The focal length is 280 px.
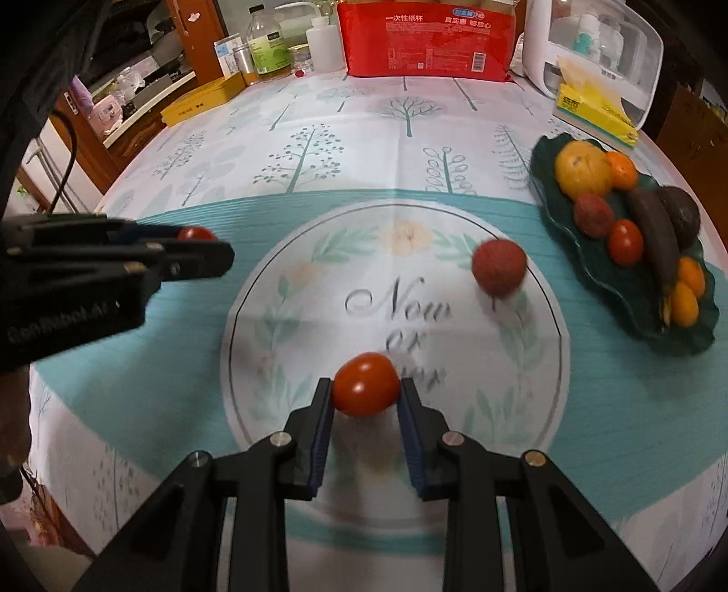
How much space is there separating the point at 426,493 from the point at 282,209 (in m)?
0.201

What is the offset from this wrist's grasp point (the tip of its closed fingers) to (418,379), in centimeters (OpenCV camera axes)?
(2.5, -0.4, 0.2)

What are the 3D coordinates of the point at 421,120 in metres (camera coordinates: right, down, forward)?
(0.060, -0.206, 0.242)

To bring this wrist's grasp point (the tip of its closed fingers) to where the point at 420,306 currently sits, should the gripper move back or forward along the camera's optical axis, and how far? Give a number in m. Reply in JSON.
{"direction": "forward", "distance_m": 0.019}

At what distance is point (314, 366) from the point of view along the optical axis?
14.0 centimetres

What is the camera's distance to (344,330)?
0.147m

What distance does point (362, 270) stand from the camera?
162 mm

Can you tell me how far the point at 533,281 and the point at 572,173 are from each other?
9.9 centimetres

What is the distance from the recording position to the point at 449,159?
0.205 meters

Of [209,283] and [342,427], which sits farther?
[209,283]

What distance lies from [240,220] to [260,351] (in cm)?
11.4

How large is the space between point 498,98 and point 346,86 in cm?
22.7

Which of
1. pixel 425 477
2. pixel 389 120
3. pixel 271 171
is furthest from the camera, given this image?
pixel 389 120

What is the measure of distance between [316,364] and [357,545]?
0.096m

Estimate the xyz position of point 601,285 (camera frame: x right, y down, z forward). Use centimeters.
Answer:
(13.4, -1.6, 11.5)

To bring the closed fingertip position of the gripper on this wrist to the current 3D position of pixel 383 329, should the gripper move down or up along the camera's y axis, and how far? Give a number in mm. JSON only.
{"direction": "up", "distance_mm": 28}

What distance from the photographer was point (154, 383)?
14.3 centimetres

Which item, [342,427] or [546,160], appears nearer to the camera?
[342,427]

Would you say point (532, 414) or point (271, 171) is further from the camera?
point (271, 171)

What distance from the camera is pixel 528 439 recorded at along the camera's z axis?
11.0cm

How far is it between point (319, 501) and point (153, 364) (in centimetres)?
14.2

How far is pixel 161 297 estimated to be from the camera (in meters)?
0.174

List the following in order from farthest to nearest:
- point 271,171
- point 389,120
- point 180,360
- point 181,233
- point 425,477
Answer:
point 389,120, point 271,171, point 180,360, point 181,233, point 425,477

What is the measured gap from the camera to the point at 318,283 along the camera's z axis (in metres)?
0.161

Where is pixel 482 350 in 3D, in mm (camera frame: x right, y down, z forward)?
(60, 19, 134)

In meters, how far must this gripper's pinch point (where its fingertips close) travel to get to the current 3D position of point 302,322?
0.053

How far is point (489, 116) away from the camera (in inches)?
9.64
